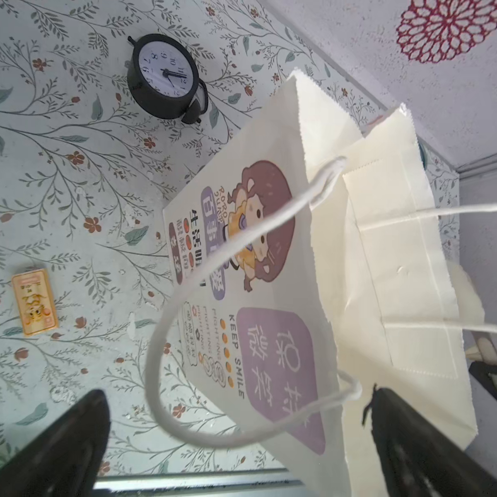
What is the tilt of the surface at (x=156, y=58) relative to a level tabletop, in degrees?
Roughly 9°.
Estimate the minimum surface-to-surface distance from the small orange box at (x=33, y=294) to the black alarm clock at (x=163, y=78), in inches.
Roughly 8.5in.
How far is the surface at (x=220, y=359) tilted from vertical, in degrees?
Roughly 0°.
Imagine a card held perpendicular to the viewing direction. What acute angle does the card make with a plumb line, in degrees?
Roughly 58°.
